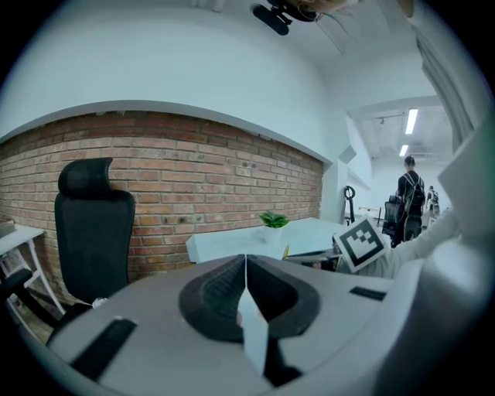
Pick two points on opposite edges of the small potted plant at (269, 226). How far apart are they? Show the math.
True size: about 14.2 cm
Opposite edges: (264, 238), (276, 214)
Size in pixels = sqrt((276 - 264)^2 + (238 - 214)^2) = 27 px
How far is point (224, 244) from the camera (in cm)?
55.6
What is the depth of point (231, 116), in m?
0.551
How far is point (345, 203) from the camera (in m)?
1.369
